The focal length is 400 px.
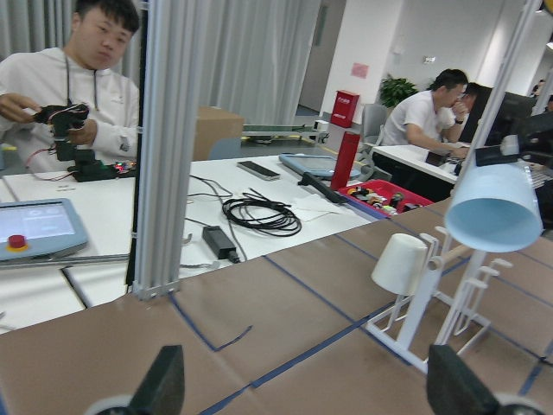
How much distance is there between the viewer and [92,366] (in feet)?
1.629

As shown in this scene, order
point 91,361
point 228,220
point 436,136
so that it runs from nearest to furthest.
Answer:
point 91,361
point 228,220
point 436,136

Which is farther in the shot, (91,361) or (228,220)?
(228,220)

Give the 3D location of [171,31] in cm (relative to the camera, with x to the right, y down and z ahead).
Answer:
(-12.3, -20.4, 46.0)

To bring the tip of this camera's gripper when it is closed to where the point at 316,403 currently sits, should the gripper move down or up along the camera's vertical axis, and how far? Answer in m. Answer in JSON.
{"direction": "down", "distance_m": 0.194}

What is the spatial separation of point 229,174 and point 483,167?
1077 millimetres

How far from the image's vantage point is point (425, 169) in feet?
6.933

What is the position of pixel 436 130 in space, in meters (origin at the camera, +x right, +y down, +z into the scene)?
(1.075, -0.532, 2.726)

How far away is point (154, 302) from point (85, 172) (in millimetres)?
666

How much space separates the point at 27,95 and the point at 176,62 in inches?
44.01

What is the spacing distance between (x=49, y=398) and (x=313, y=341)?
357mm

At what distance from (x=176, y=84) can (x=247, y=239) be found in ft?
1.928

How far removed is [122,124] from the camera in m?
1.552

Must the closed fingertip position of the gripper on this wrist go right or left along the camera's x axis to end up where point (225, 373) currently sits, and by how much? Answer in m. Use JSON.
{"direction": "left", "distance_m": 0.083}

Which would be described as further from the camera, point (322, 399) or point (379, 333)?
point (379, 333)

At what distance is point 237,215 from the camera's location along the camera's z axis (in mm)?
1127

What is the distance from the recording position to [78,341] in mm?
525

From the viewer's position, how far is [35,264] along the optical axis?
73.6 centimetres

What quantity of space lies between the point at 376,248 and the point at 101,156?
3.234ft

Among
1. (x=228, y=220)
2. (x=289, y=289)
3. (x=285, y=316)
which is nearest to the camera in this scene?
(x=285, y=316)

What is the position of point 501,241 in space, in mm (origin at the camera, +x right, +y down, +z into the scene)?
(245, 36, 441)

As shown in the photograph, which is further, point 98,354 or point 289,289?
point 289,289

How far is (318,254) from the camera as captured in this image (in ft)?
2.871

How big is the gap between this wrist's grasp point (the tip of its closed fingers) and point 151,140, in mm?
411

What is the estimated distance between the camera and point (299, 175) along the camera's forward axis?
5.152 ft

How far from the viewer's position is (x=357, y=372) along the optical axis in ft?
1.919

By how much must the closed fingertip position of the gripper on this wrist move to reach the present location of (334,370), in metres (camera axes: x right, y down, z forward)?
(0.069, 0.176, 0.419)
